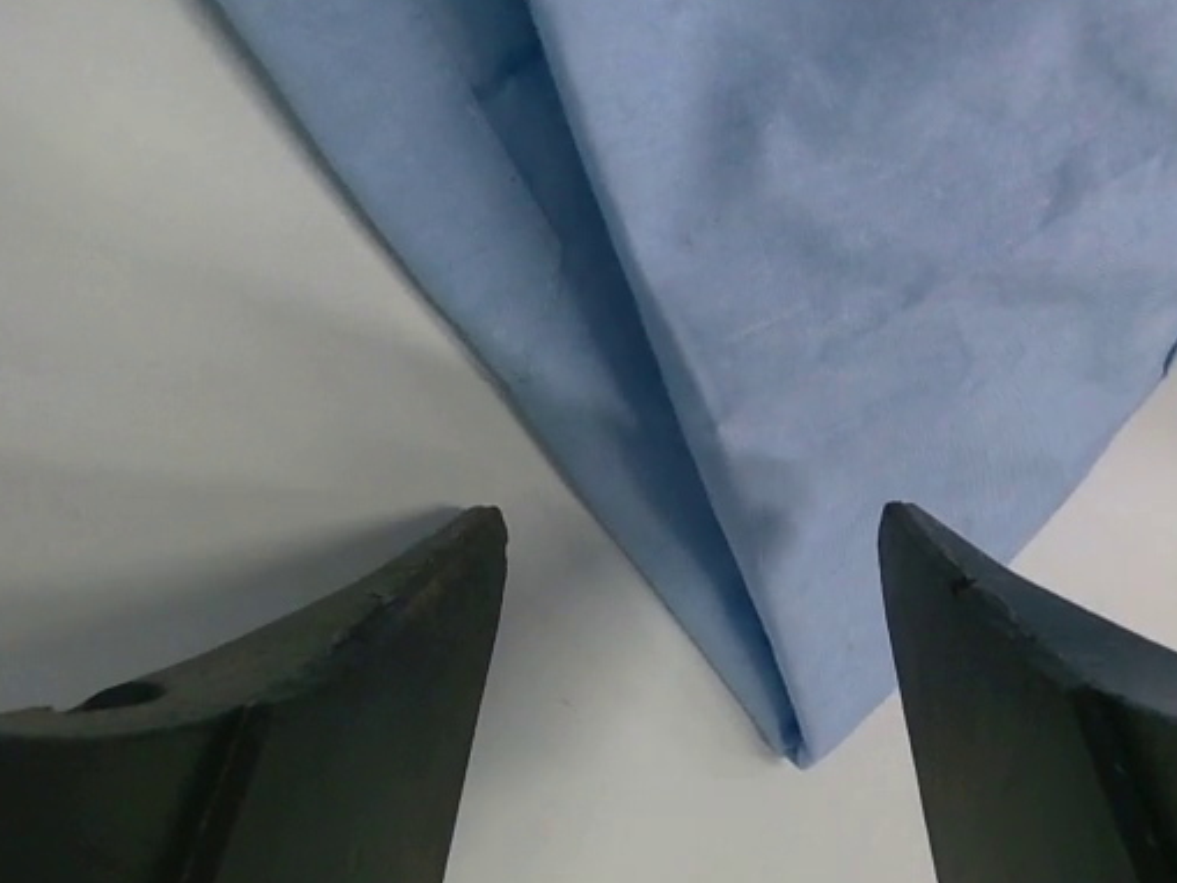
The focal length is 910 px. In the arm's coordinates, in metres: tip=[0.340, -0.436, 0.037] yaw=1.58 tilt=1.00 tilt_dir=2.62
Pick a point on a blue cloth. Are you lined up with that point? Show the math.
Blue cloth: at (823, 179)
Spot straight below the gripper: (628, 496)
Error right in the image ≈ 0.032 m
Error up in the image ≈ 0.056 m
Image right, in the arm's axes = (cos(yaw), sin(yaw)) = (cos(1.58), sin(1.58)) = (-0.009, 1.000)
Image up, in the arm's axes = (-sin(yaw), cos(yaw)) = (-1.000, -0.009)
Move = error right × image right + error up × image up = 0.032 × (-0.009, 1.000) + 0.056 × (-1.000, -0.009) = (-0.056, 0.031) m
Goal = tip + move = (0.340, -0.436) + (-0.056, 0.031) = (0.284, -0.405) m
Length of the move = √((-0.056)² + 0.031²) = 0.064 m
Lined up (within 0.02 m)? 0.064 ≥ 0.02, so no
